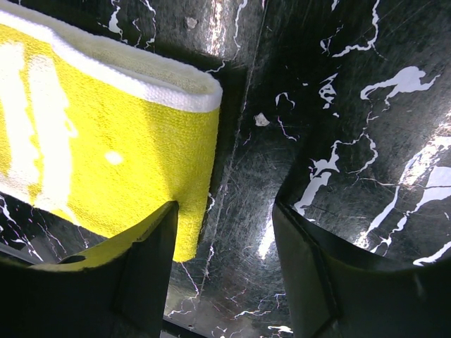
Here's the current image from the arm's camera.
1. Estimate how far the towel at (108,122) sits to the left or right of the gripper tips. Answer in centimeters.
left: 5.4 cm
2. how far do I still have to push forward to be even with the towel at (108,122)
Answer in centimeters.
roughly 2.0 cm
